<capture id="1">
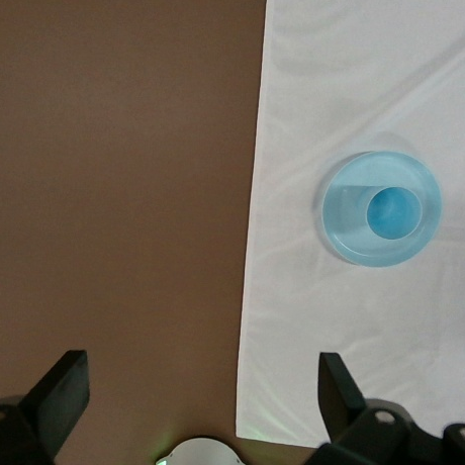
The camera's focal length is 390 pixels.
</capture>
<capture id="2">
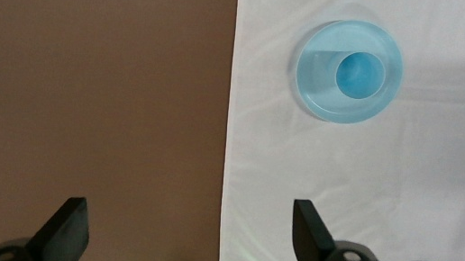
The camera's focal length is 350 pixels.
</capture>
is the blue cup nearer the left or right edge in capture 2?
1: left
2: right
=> 2
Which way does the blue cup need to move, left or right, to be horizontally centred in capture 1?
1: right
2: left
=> 2
